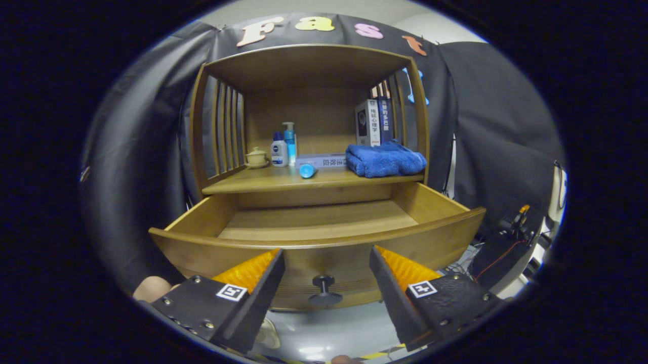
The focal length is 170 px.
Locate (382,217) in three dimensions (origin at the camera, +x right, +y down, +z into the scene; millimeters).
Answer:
(136, 84, 398)

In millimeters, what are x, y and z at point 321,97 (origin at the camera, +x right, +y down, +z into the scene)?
(-30, -431, 583)

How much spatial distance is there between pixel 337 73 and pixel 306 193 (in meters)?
0.48

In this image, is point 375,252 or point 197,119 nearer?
point 375,252

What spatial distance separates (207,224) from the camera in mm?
284

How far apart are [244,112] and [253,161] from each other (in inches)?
10.29

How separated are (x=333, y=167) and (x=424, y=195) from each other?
273mm

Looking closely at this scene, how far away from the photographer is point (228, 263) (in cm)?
14.4

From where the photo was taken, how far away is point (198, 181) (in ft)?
0.95

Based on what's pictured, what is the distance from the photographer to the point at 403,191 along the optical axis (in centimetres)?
42.2

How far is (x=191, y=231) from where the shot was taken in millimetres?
216

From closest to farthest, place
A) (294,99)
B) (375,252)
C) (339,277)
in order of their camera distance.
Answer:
1. (375,252)
2. (339,277)
3. (294,99)

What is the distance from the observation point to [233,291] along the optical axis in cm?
6.0

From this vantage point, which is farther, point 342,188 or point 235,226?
point 342,188

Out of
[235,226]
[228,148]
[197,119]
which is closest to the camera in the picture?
[197,119]

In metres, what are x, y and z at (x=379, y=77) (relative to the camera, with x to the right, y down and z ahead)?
(0.183, -0.459, 0.443)

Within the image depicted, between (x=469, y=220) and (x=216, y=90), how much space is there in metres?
0.68

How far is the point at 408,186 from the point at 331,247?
0.33m

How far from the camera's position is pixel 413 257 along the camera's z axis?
0.558 feet

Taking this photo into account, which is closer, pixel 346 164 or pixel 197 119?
pixel 197 119

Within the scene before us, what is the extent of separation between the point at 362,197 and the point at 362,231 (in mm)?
161

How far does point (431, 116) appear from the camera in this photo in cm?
73.7

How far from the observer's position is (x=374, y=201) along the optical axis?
48.2 cm
